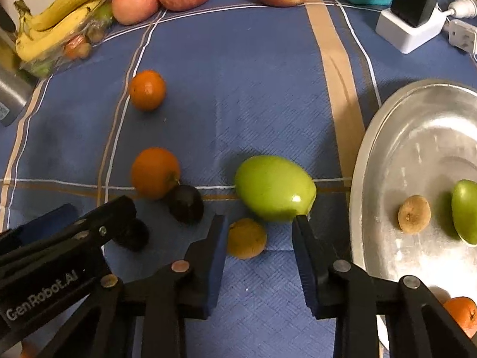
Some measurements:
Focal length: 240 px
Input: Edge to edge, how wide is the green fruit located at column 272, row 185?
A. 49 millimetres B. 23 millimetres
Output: A
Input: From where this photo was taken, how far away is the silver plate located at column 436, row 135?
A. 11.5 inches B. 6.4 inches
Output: B
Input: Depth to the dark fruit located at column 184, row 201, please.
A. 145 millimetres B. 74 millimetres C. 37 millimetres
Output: A
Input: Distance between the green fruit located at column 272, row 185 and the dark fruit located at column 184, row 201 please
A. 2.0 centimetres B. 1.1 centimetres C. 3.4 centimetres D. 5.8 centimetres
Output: D
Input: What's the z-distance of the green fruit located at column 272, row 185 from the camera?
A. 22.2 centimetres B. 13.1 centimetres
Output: B
